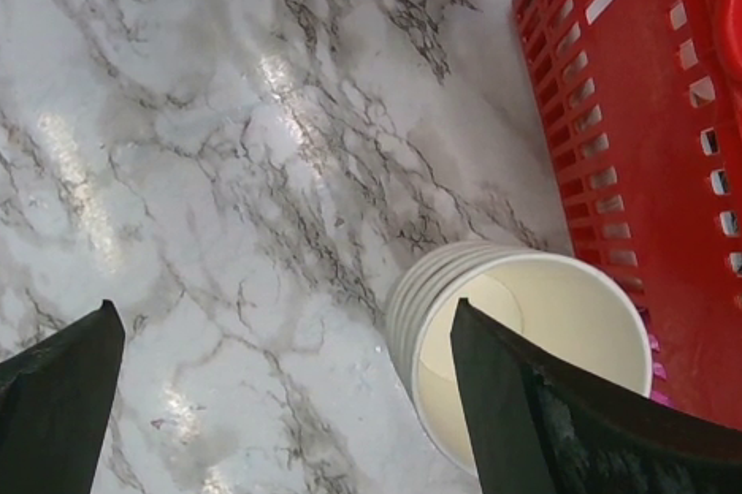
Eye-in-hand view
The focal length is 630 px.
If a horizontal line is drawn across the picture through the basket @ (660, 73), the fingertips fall below it.
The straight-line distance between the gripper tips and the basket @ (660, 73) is 19.8 cm.
